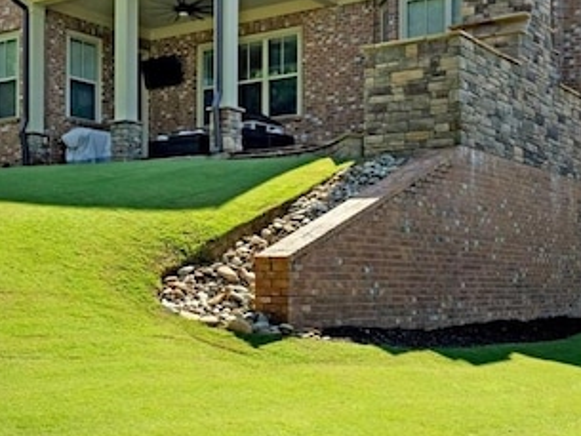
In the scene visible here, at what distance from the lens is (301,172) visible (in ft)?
36.6

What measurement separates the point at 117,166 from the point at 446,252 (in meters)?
5.21

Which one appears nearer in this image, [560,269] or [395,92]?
[395,92]

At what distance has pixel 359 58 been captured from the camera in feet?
54.7

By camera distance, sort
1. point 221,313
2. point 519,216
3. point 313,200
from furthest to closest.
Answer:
point 519,216
point 313,200
point 221,313

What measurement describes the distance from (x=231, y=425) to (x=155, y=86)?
587 inches

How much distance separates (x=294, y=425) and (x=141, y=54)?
50.2 ft

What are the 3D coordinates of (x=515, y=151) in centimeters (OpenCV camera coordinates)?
(318, -95, 1261)

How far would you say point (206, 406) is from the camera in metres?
5.45

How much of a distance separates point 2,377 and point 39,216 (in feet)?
13.3

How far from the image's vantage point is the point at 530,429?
19.1 ft

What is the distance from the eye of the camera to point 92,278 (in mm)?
7869

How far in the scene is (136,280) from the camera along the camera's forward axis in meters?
8.09

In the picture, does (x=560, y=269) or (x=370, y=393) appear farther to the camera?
(x=560, y=269)

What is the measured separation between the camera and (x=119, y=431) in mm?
4793

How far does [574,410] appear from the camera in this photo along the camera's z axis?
6.53 metres

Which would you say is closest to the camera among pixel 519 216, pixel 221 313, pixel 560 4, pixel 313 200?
pixel 221 313

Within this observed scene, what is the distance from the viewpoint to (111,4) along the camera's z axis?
18.0 m

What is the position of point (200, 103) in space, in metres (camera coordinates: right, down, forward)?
(-1.89, -2.42, 18.70)

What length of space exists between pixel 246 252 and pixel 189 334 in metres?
2.08

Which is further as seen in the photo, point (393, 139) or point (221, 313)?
point (393, 139)

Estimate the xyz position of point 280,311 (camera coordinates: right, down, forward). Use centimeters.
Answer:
(-9, 84, 811)

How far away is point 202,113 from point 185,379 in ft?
43.0
